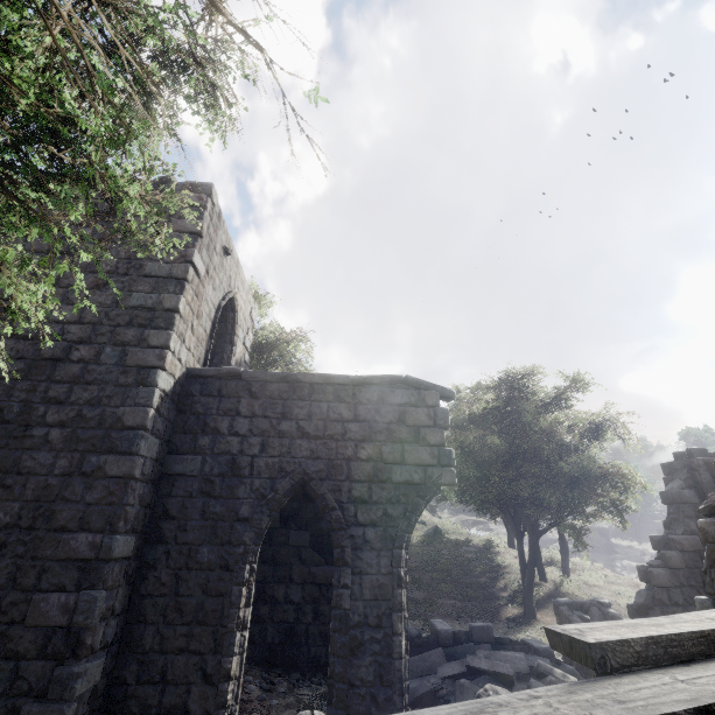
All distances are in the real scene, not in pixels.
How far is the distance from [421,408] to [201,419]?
15.8 feet

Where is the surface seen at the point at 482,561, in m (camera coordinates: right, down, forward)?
(7.19, 11.75, 21.45)

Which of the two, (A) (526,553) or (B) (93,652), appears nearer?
(B) (93,652)

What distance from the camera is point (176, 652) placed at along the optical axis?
6.43 m

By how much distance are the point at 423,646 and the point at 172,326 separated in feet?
31.1

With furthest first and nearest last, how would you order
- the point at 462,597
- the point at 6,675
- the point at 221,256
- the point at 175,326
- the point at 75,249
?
the point at 462,597 → the point at 221,256 → the point at 75,249 → the point at 175,326 → the point at 6,675

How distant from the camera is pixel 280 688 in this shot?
765cm

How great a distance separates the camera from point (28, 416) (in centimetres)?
680

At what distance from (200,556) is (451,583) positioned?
15769 millimetres

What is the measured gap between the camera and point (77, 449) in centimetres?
662

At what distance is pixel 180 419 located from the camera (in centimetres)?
805

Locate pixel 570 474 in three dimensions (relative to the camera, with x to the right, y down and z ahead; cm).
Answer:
(744, 407, 1293)

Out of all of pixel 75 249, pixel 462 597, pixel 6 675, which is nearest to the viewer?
pixel 6 675

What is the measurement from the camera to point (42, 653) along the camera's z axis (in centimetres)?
546

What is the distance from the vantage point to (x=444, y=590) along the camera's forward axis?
1754cm

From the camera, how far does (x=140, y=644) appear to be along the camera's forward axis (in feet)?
21.2

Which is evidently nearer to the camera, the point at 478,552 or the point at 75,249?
the point at 75,249

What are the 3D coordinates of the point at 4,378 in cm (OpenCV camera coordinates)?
(-659, 40, 706)

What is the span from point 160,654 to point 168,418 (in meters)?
4.05

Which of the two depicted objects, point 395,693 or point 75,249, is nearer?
point 395,693

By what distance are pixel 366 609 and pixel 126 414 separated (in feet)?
18.5

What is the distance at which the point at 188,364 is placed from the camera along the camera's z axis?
855cm

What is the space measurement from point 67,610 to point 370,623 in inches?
189
